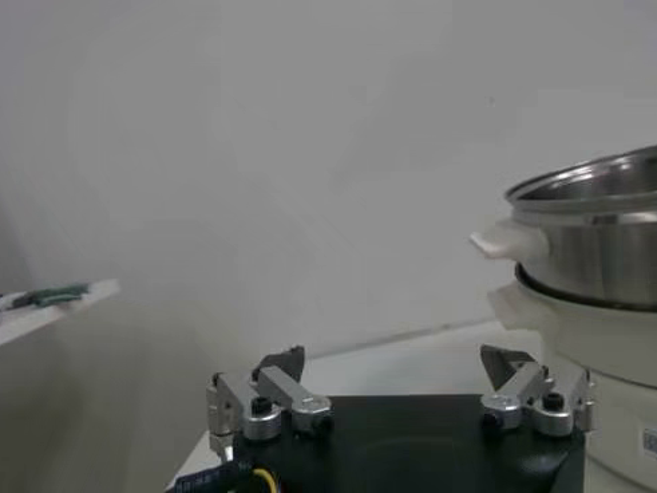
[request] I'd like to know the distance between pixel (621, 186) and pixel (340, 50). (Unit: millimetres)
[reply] around 412mm
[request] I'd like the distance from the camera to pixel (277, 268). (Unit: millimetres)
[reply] around 710mm
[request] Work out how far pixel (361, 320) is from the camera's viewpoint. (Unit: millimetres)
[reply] around 706mm
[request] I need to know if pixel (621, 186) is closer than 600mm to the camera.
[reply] yep
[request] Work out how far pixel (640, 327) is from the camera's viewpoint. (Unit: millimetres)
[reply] around 257mm
